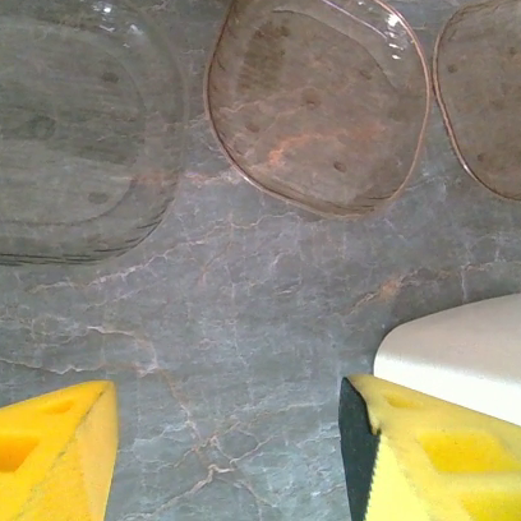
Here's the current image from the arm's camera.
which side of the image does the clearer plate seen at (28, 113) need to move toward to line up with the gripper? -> right
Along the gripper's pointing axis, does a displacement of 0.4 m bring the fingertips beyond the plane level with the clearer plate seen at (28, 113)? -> yes
